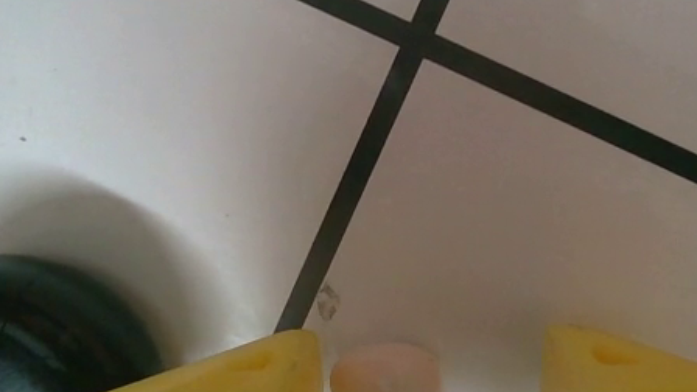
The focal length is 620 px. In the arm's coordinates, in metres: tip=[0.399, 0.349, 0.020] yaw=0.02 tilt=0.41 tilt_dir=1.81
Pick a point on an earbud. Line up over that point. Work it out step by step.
Earbud: at (386, 378)
Spot straight below the gripper: (432, 347)
Offset right in the picture ~ -0.007 m
Offset up in the picture ~ -0.004 m
Picture right, in the arm's axes = (cos(yaw), sin(yaw)) = (cos(0.02), sin(0.02)) = (1.000, 0.020)
Picture up, in the arm's axes = (-sin(yaw), cos(yaw)) = (-0.020, 1.000)
Move = offset right * picture right + offset up * picture up = -0.007 * (1.000, 0.020) + (-0.004) * (-0.020, 1.000) = (-0.007, -0.004) m
Goal = tip + move = (0.399, 0.349) + (-0.007, -0.004) = (0.392, 0.345) m
Distance to move = sqrt((-0.007)**2 + (-0.004)**2) = 0.008 m
Lined up to begin with (within 0.02 m)? 0.008 < 0.02, so yes
